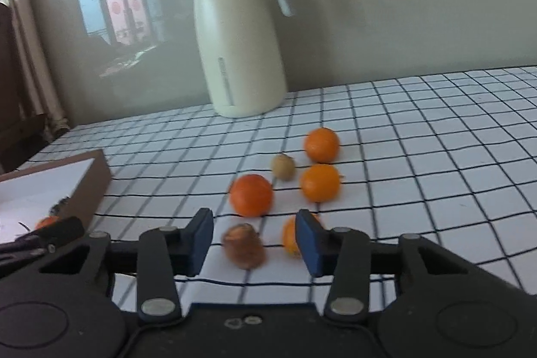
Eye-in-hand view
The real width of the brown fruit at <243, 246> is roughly 1.1 in.
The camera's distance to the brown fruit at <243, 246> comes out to 8.5 in.
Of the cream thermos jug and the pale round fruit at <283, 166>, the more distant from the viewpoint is the cream thermos jug.
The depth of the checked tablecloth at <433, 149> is 12.3 in.
